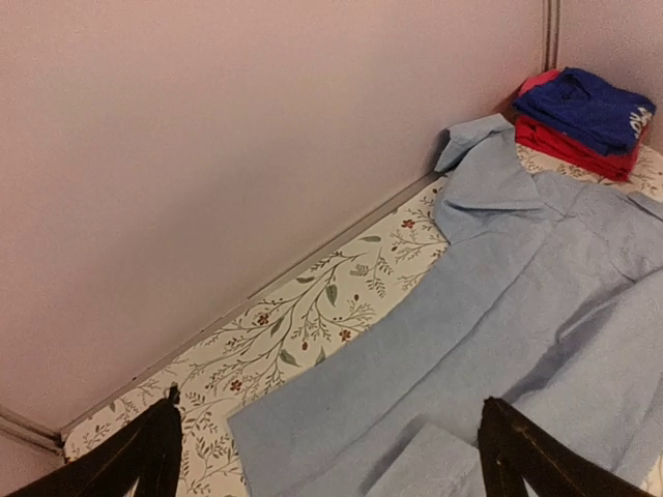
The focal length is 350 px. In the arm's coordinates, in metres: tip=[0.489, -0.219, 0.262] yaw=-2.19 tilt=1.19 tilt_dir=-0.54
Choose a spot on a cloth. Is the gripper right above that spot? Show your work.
Cloth: pixel (542, 238)
Spot straight below the gripper: (389, 478)
Gap right in the picture ≈ 0.237 m
Gap up in the picture ≈ 0.260 m
Picture right, in the arm's axes = (cos(yaw), sin(yaw)) = (cos(-2.19), sin(-2.19)) = (-0.580, -0.814)
Picture up, in the arm's axes = (-sin(yaw), cos(yaw)) = (0.814, -0.580)
Move = gap right * picture right + gap up * picture up = 0.237 * (-0.580, -0.814) + 0.260 * (0.814, -0.580) = (0.074, -0.344) m
Goal = tip + move = (0.489, -0.219) + (0.074, -0.344) = (0.563, -0.563) m
Distance to move = sqrt(0.074^2 + (-0.344)^2) = 0.352 m
Lined up (within 0.02 m)? 0.352 >= 0.02, so no
